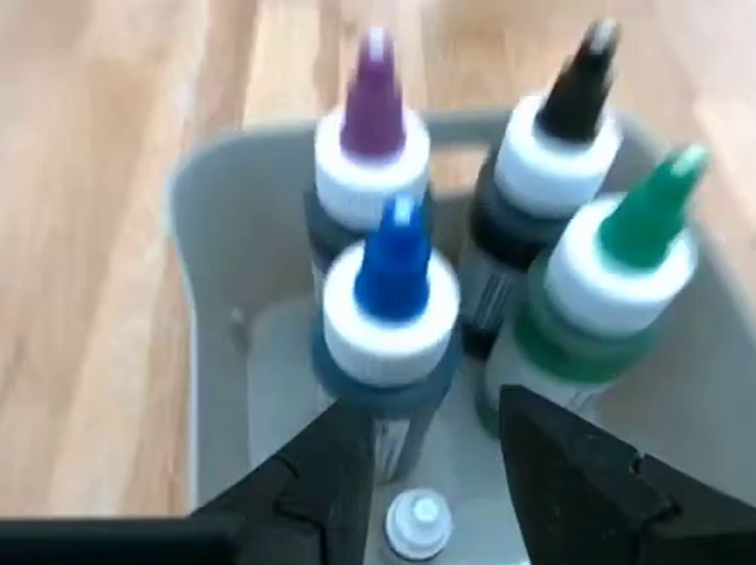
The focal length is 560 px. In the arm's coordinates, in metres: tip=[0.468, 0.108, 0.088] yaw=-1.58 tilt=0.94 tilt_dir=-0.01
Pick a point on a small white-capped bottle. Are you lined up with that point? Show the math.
Small white-capped bottle: at (419, 524)
Going straight down, the gripper lands at: (422, 485)
Error right in the image ≈ -0.001 m
Error up in the image ≈ -0.010 m
Image right, in the arm's axes = (cos(yaw), sin(yaw)) = (cos(-1.58), sin(-1.58)) = (-0.009, -1.000)
Image up, in the arm's axes = (-sin(yaw), cos(yaw)) = (1.000, -0.009)
Move = error right · image right + error up · image up = -0.001 · (-0.009, -1.000) + (-0.010) · (1.000, -0.009) = (-0.010, 0.001) m
Goal = tip + move = (0.468, 0.108) + (-0.010, 0.001) = (0.458, 0.109) m
Distance to move = √((-0.010)² + 0.001²) = 0.010 m
Lined up (within 0.02 m)? 0.010 < 0.02, so yes
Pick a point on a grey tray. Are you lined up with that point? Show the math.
Grey tray: at (204, 394)
Going straight down, the gripper lands at: (422, 485)
Error right in the image ≈ -0.059 m
Error up in the image ≈ 0.018 m
Image right, in the arm's axes = (cos(yaw), sin(yaw)) = (cos(-1.58), sin(-1.58)) = (-0.009, -1.000)
Image up, in the arm's axes = (-sin(yaw), cos(yaw)) = (1.000, -0.009)
Move = error right · image right + error up · image up = -0.059 · (-0.009, -1.000) + 0.018 · (1.000, -0.009) = (0.019, 0.059) m
Goal = tip + move = (0.468, 0.108) + (0.019, 0.059) = (0.487, 0.167) m
Distance to move = √(0.019² + 0.059²) = 0.062 m
Lined up (within 0.02 m)? 0.062 ≥ 0.02, so no
